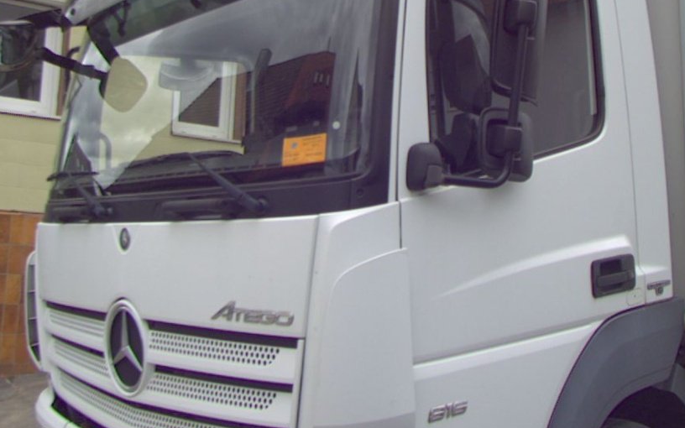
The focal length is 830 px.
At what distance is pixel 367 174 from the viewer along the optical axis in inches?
85.4

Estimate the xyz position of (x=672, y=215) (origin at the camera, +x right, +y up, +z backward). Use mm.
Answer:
(1305, -5, -3279)

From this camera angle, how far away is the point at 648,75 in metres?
3.26

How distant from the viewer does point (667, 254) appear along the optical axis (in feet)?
9.94

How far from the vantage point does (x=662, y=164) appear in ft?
9.97

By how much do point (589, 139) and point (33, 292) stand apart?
2.36m

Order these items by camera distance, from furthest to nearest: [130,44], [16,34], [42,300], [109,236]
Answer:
[130,44], [42,300], [16,34], [109,236]

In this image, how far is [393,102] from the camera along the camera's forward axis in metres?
2.19

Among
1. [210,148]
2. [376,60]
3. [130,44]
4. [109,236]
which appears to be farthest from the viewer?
[130,44]

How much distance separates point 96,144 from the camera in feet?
12.5

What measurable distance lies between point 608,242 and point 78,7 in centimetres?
236

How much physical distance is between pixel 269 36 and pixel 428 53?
2.36 meters

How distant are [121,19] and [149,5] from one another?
0.26 meters

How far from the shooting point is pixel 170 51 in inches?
160

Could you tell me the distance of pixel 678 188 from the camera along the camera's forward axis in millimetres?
3268

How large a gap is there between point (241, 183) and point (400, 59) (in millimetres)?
581

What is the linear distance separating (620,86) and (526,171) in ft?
2.15

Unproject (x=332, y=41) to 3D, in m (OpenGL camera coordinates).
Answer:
(-0.05, 0.88, -4.39)

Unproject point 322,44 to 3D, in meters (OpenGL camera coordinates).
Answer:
(-0.10, 0.87, -4.42)

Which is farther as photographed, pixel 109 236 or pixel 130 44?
pixel 130 44

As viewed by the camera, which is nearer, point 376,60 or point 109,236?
point 376,60

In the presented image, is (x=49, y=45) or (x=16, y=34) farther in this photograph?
(x=49, y=45)

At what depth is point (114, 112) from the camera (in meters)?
3.79
